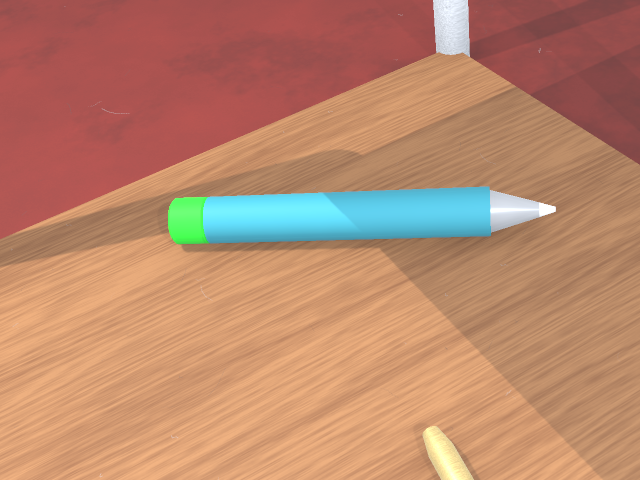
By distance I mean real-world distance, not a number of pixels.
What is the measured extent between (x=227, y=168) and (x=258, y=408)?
130 mm

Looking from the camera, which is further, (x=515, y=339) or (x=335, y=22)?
(x=335, y=22)

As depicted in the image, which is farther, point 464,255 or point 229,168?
point 229,168

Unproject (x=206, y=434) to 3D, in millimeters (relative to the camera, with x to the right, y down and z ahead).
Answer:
(-35, 60, 255)

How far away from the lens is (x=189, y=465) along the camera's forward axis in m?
0.247

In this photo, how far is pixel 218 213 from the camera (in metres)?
0.308

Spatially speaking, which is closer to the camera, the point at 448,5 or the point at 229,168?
the point at 229,168

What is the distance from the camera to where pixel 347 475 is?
9.33 inches

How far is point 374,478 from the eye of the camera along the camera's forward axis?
9.25 inches

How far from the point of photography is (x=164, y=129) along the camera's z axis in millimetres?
400

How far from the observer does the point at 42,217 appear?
1.187 ft

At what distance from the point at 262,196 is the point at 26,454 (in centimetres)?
12.0

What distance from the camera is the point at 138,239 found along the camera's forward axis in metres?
0.330

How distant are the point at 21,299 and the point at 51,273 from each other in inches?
0.61

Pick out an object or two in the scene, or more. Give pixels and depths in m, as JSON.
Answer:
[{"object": "marker", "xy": [349, 215], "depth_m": 0.298}]

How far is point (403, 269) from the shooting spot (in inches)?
11.62

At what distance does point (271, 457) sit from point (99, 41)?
0.316m

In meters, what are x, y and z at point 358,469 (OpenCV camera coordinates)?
(0.011, 0.066, 0.238)
